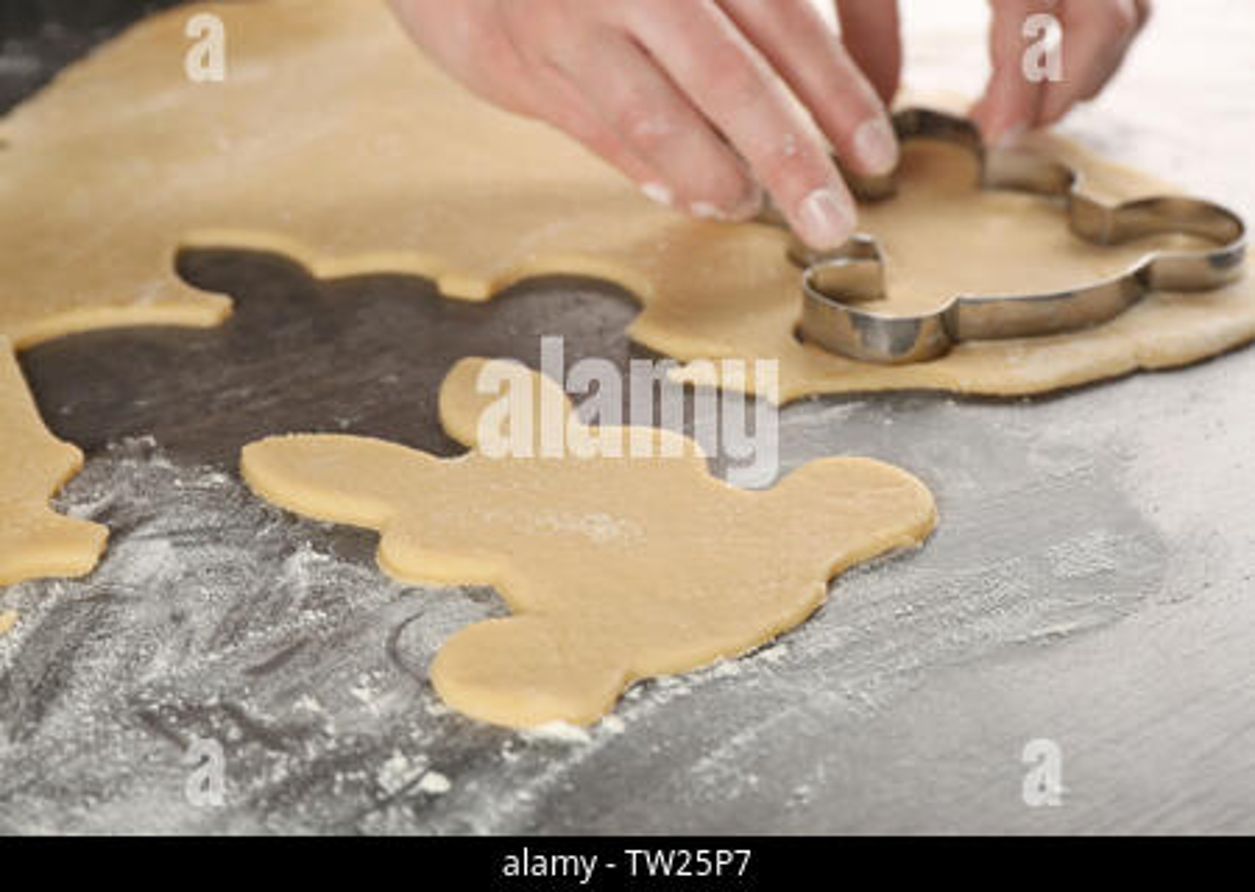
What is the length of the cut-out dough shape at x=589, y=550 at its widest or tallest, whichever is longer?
about 11.9 cm
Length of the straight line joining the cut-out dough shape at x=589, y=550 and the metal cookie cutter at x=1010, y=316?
about 11.5 cm
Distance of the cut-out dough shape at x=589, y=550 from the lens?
about 43.8 cm
